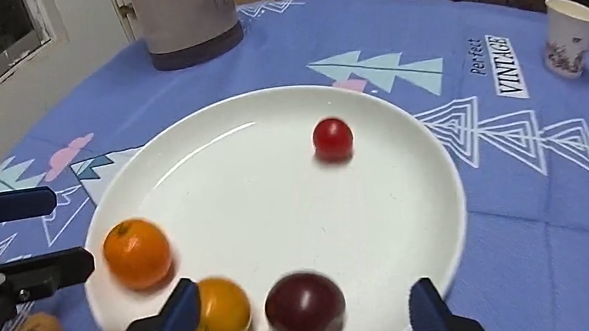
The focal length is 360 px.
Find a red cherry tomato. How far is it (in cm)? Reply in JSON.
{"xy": [333, 138], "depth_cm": 27.0}
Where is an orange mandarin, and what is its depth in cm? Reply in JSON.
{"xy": [137, 252], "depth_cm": 20.4}
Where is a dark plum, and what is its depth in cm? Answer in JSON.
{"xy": [306, 308], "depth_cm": 16.4}
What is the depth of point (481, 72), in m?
0.362
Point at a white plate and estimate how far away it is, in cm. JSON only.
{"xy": [249, 182], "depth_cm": 28.3}
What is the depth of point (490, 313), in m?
0.182
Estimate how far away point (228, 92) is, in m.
0.410
